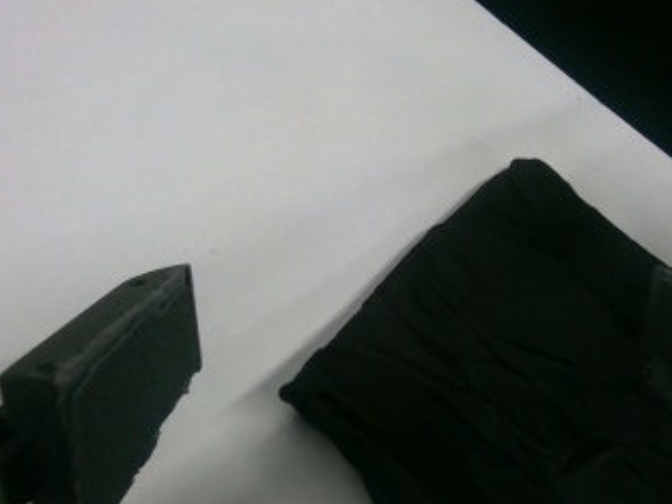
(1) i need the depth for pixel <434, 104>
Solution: 28.7 cm
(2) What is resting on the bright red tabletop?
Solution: The tabletop is white, not red, and a dark piece of fabric is resting on it.
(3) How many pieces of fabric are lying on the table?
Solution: There is one piece of fabric on the table.
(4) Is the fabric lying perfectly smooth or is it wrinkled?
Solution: The fabric is wrinkled.
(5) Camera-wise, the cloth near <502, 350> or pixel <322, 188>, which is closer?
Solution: the cloth near <502, 350>
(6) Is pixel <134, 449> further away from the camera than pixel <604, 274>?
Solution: no
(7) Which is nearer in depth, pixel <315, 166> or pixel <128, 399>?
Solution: pixel <128, 399>
